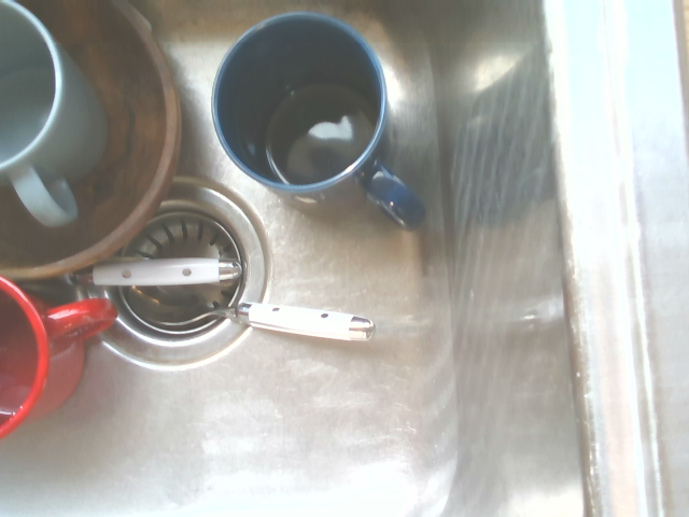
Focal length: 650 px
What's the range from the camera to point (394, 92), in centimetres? 43.1cm or so.
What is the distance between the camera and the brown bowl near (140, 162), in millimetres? I'd estimate 411mm.
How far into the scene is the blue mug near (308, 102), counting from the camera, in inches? Roughly 16.6in.
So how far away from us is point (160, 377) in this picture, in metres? The depth is 0.419m.
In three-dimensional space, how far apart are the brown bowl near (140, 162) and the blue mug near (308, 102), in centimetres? roughly 11.2cm
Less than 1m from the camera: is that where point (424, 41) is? yes
